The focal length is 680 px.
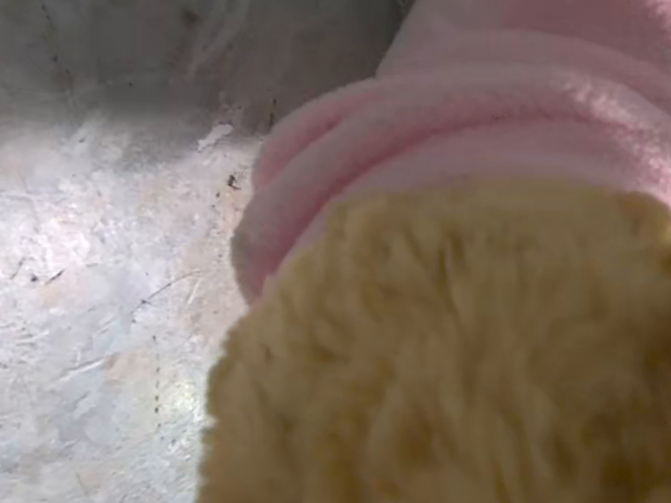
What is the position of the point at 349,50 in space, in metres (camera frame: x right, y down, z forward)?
(0.006, -0.063, 0.229)

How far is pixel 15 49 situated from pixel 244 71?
5.8cm

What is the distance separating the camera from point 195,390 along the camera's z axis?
0.248 meters

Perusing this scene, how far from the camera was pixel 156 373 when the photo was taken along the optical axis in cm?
23.5

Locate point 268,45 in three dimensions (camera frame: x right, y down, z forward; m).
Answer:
(-0.017, -0.057, 0.207)

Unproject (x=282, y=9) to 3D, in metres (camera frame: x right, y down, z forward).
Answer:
(-0.014, -0.066, 0.205)

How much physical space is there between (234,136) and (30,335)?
0.226ft

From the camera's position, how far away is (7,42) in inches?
6.49

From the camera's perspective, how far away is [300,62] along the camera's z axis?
0.715 ft

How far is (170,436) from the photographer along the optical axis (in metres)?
0.250

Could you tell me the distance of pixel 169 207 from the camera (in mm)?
210

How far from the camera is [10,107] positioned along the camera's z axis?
171 millimetres

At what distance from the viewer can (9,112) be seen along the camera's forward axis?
0.564ft

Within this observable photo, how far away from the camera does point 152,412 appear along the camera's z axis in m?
0.240
